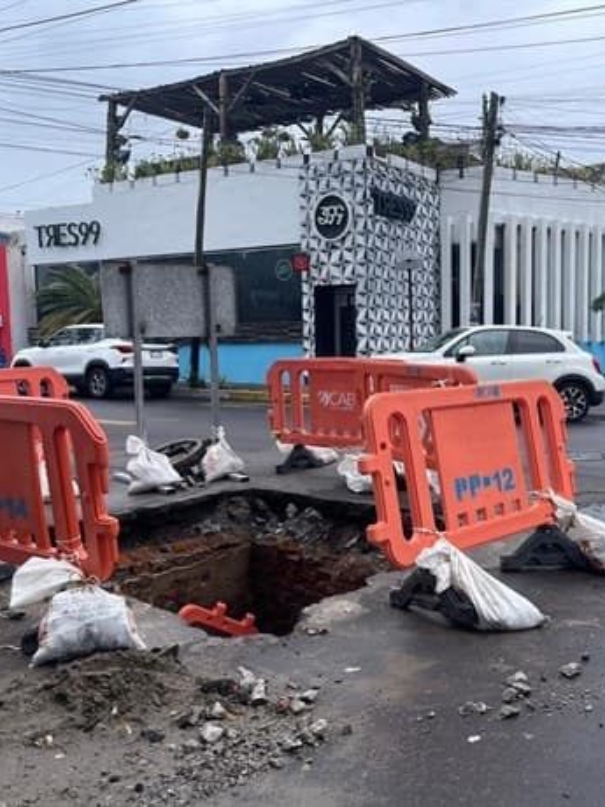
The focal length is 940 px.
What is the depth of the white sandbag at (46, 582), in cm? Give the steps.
Opposite edges: (8, 610), (79, 568)
True span ≈ 40.8 cm
Span in pixels = √((79 - 8)² + (610 - 568)²) = 82 px
Distance from the camera = focal length × true span / span in pixels = 940 × 40.8 / 82 = 467.7 cm
